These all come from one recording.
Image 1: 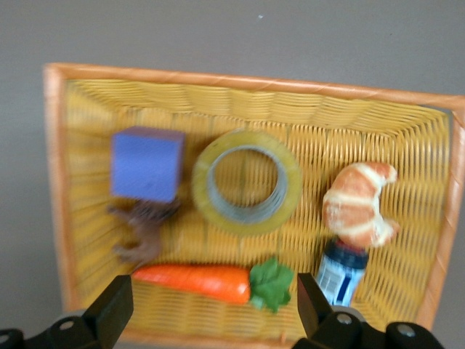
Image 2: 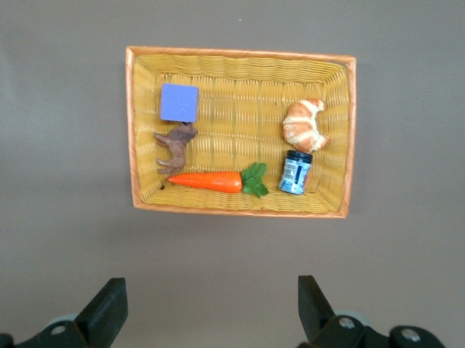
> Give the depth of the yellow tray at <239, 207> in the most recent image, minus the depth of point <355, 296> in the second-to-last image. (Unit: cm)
18.1
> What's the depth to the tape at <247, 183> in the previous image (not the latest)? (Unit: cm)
33.6
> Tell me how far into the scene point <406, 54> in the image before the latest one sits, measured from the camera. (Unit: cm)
30.8
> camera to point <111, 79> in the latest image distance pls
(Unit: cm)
56.0
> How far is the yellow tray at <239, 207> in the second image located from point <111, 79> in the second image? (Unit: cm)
34.9
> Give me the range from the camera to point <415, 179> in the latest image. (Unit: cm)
58.2
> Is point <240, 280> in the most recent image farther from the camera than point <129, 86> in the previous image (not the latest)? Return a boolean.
true
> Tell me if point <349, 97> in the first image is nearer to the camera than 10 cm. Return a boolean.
false
